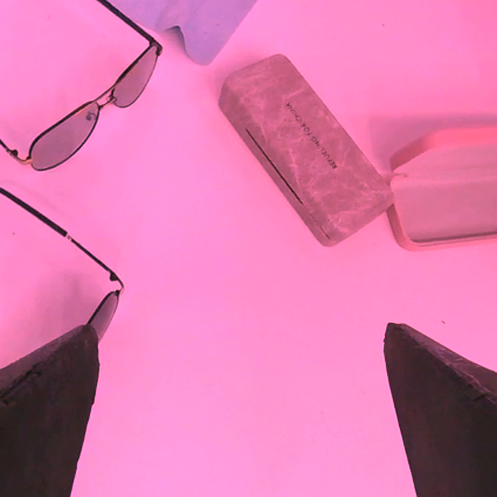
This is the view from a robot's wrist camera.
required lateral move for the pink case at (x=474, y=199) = right
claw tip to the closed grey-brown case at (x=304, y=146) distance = 27.9 cm
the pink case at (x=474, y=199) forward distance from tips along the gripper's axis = 27.0 cm
